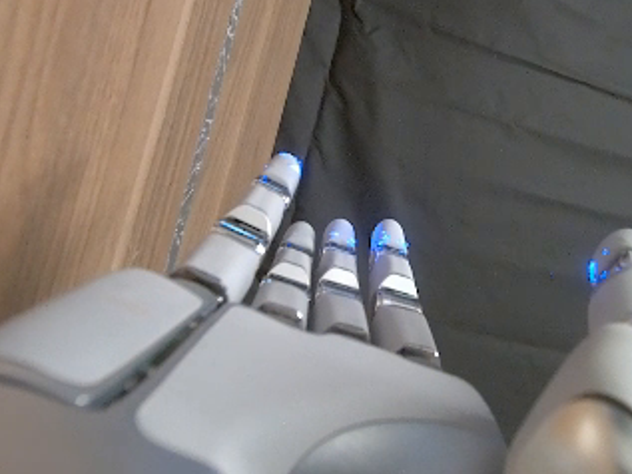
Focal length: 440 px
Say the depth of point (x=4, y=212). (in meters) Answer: 0.193 meters.
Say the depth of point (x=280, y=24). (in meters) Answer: 0.498 meters.
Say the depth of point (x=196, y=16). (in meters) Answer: 0.302 meters.
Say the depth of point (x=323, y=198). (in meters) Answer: 0.627 meters.
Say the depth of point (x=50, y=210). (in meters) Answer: 0.218 meters.
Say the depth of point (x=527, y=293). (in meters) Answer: 0.607 meters.
